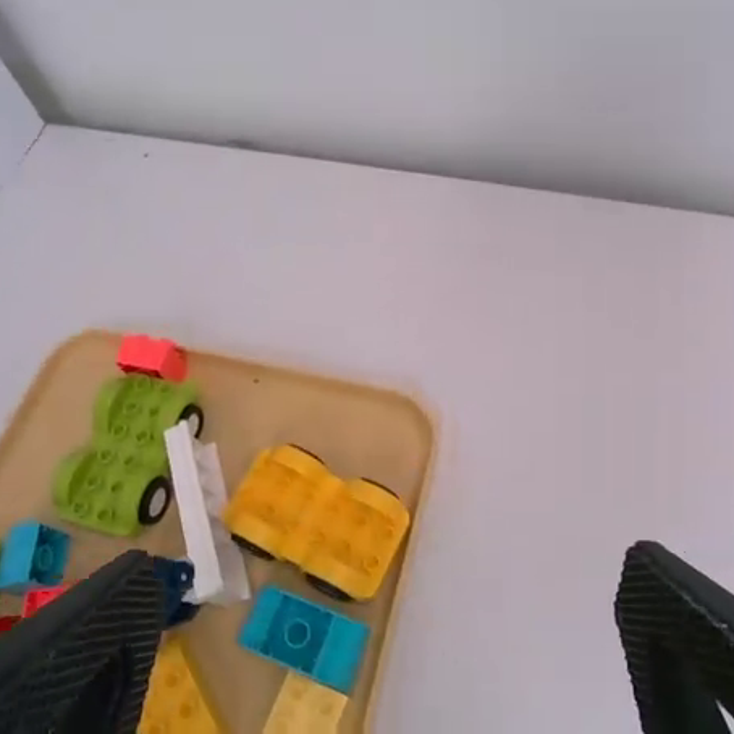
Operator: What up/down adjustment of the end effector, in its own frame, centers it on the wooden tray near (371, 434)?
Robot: The TCP, moving up or down in the gripper's frame to center on the wooden tray near (371, 434), needs to go 14.3 centimeters down.
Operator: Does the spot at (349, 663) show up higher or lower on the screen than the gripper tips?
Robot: The spot at (349, 663) is lower in the photo.
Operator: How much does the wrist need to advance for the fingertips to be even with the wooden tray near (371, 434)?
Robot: Approx. 25.7 centimeters.
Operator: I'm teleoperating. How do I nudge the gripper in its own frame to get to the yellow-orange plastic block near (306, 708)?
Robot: Move the gripper 3.9 centimeters left, 21.3 centimeters down and 12.4 centimeters forward.
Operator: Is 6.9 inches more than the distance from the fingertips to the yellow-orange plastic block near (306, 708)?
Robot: nope
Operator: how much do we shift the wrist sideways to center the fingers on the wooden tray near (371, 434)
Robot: My estimate is 1.1 centimeters left.
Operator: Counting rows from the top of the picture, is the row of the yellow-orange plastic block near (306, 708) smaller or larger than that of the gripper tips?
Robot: The row number is larger for the yellow-orange plastic block near (306, 708).
